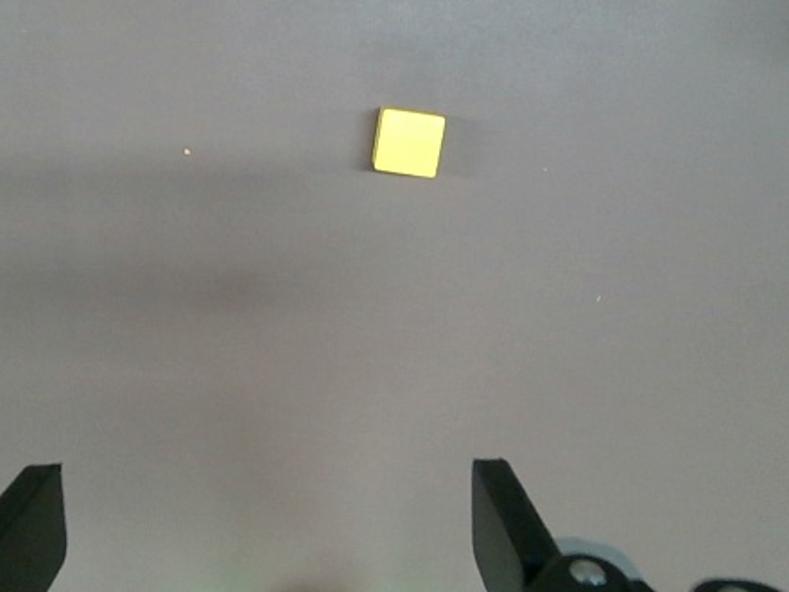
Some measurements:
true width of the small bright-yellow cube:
5.2 cm
